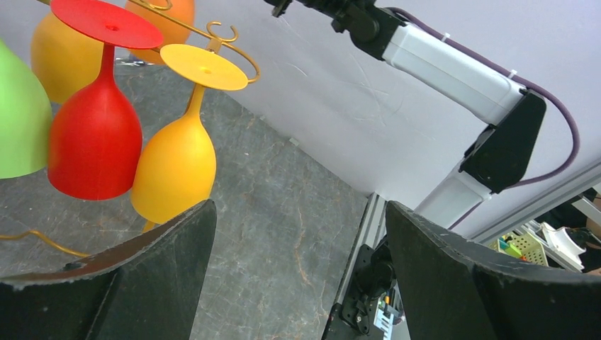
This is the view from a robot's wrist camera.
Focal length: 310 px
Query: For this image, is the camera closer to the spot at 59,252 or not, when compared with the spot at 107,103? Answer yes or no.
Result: no
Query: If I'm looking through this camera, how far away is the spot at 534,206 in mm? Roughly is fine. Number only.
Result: 732
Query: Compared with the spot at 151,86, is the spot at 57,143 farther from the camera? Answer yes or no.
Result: no
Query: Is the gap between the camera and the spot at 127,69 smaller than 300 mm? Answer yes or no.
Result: no
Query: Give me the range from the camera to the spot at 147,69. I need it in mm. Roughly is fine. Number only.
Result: 748
